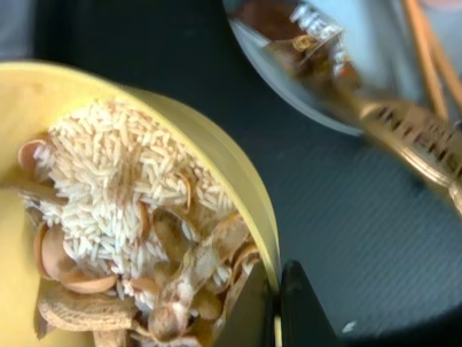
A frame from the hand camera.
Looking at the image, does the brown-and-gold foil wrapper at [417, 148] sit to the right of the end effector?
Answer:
yes
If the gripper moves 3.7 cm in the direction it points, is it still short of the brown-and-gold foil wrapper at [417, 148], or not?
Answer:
yes
